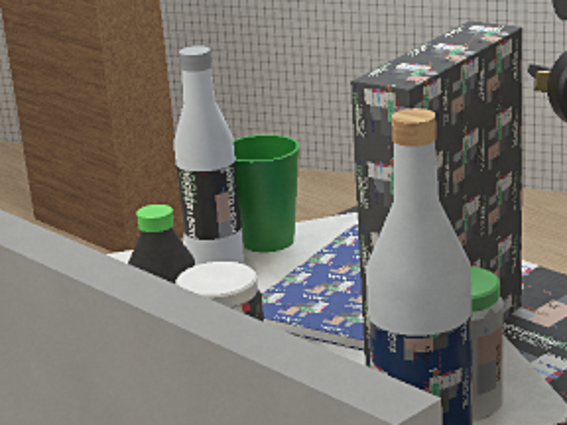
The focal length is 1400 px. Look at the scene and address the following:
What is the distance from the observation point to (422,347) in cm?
98.9

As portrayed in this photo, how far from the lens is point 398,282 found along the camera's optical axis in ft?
3.20

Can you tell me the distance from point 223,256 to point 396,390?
1039mm

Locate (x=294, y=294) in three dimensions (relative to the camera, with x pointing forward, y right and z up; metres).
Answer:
(1.375, 0.011, -0.080)

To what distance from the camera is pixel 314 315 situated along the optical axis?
1328 mm

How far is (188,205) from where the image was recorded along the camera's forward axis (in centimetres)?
143.6

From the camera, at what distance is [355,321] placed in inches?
51.62

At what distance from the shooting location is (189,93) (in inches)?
55.08

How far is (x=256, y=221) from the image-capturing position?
1.48 metres

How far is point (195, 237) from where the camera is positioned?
144.5cm

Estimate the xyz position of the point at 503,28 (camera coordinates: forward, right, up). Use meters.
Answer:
(1.234, 0.194, 0.162)

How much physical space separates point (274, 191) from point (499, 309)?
40.3 cm
